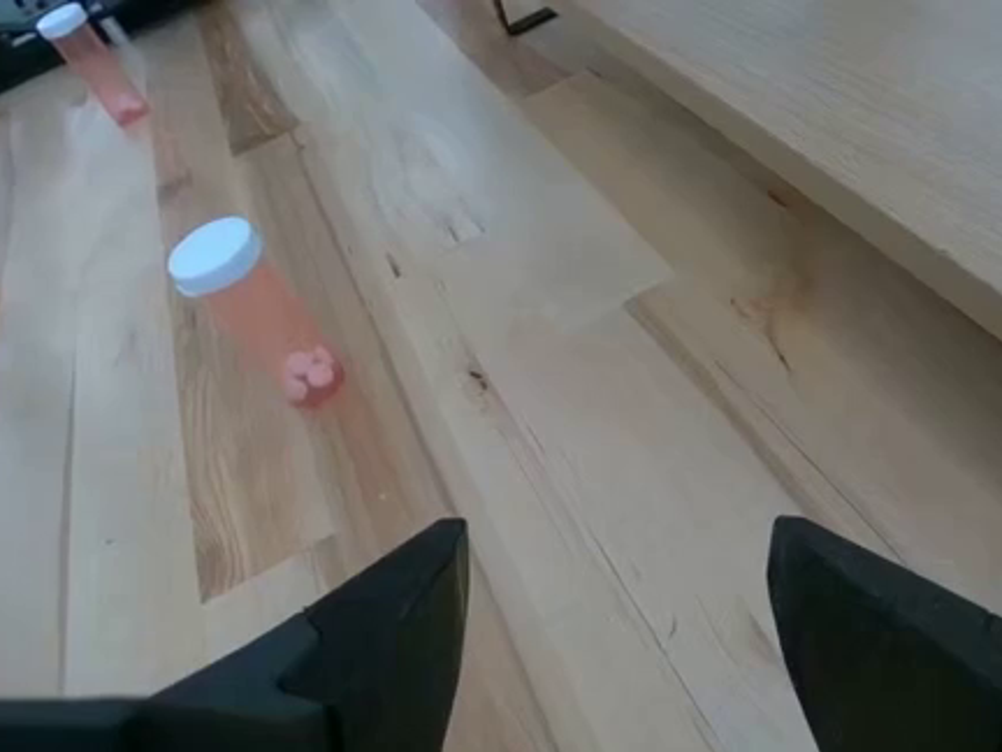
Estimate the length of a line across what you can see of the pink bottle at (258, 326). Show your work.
Real size ≈ 6.6 cm
Endpoints: (197, 230), (309, 404)
Size in the image = √((309 - 197)² + (404 - 230)²) = 207 px
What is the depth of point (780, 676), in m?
0.16
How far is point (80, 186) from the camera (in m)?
0.43
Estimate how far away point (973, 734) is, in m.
0.06
